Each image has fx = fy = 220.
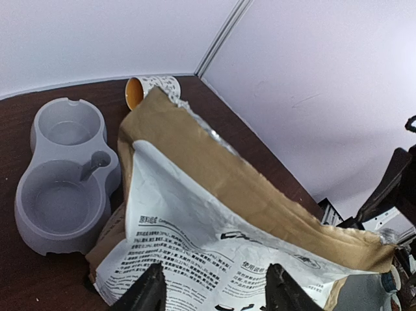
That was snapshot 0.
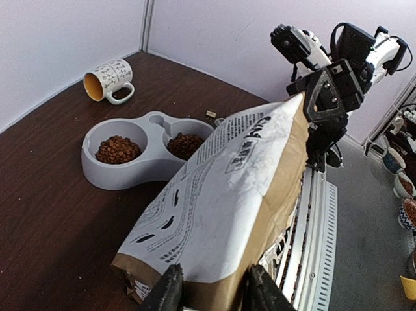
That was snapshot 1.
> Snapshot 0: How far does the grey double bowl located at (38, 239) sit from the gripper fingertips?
26.2 centimeters
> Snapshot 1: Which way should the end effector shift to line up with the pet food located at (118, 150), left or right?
left
